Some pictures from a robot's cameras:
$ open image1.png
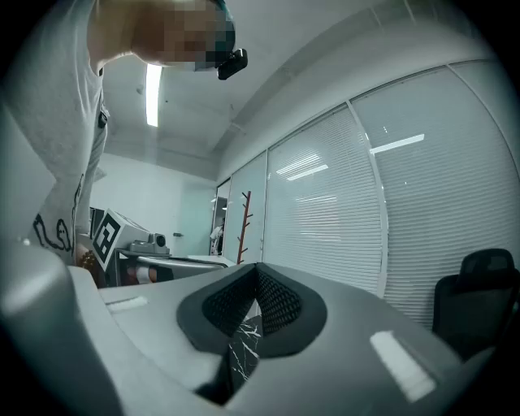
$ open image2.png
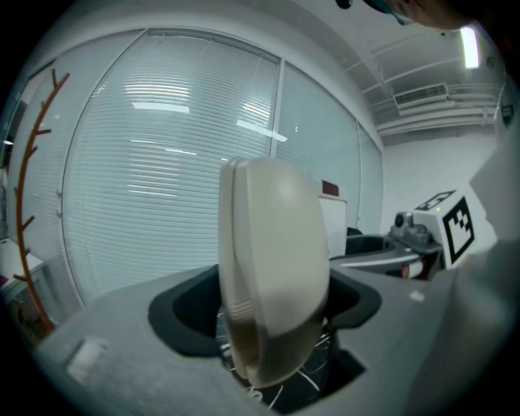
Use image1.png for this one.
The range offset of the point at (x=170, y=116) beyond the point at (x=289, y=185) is 0.89 m.
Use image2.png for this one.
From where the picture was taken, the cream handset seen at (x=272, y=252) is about 0.07 m away.
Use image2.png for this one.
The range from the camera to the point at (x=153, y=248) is 0.45 m.
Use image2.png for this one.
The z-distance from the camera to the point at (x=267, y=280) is 0.07 m.
